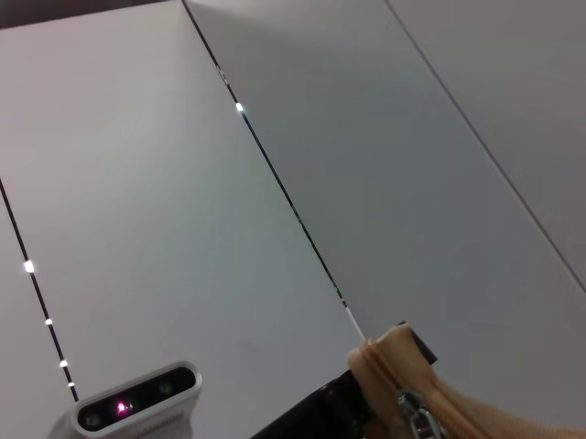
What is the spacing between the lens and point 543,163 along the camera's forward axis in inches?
20.01

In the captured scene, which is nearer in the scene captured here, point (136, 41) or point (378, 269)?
point (378, 269)

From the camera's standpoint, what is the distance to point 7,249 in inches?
31.31

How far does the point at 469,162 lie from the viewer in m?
0.58

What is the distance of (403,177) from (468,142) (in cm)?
11.7

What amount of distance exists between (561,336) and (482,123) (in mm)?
222

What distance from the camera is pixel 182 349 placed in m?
0.80

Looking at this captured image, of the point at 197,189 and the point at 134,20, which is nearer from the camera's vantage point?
the point at 197,189

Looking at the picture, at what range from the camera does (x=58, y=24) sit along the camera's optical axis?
987 mm

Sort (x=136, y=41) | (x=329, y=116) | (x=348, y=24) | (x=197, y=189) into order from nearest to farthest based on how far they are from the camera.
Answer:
(x=348, y=24) → (x=329, y=116) → (x=197, y=189) → (x=136, y=41)

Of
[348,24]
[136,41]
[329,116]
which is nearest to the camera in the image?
[348,24]

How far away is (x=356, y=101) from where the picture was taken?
71.3 centimetres

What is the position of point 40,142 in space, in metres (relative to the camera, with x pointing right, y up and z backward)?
(-0.406, 0.124, -0.880)

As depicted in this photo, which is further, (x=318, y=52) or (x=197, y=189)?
(x=197, y=189)

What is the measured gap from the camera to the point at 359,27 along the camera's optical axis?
669 millimetres

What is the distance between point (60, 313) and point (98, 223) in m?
0.14

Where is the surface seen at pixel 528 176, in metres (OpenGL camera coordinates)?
(0.216, 0.041, -0.526)

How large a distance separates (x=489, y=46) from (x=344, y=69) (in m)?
0.23

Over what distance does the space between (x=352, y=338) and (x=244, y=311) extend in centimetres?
17.5

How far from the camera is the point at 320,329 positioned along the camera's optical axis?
86.1 centimetres

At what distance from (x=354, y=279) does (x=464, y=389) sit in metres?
0.23

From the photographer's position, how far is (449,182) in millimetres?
615

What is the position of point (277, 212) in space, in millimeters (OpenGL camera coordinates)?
(-36, 14, -931)
